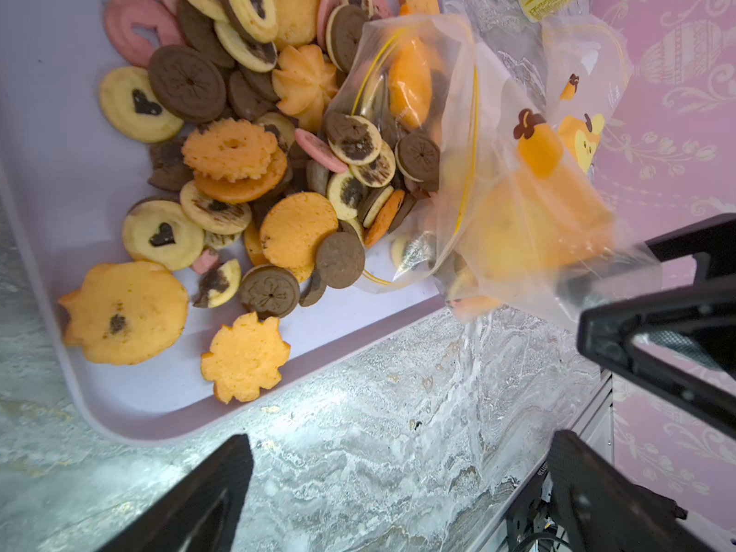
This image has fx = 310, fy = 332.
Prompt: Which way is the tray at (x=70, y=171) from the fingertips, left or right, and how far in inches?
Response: 5.5 inches left

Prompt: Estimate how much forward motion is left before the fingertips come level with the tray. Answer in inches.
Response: 2.8 inches

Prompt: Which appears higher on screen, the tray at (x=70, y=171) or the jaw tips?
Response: The tray at (x=70, y=171)

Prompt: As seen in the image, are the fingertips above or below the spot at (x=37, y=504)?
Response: Above

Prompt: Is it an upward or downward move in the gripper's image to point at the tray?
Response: Up

